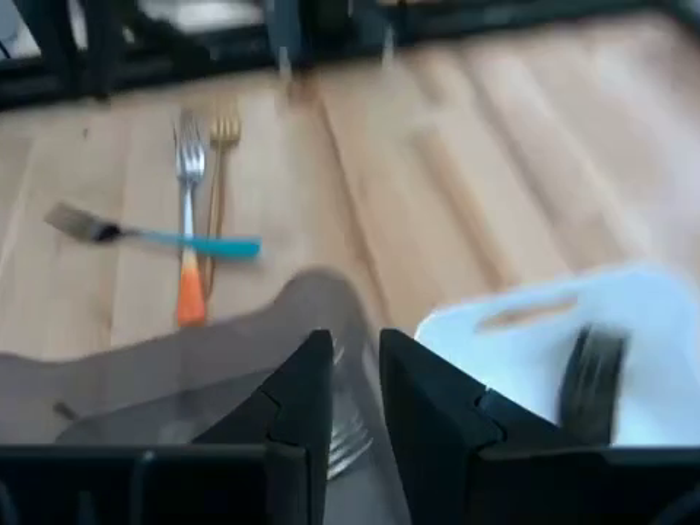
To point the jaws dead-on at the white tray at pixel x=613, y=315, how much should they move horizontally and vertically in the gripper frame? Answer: right by 5.7in; down by 2.2in
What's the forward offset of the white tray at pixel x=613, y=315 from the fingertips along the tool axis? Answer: about 5.1in
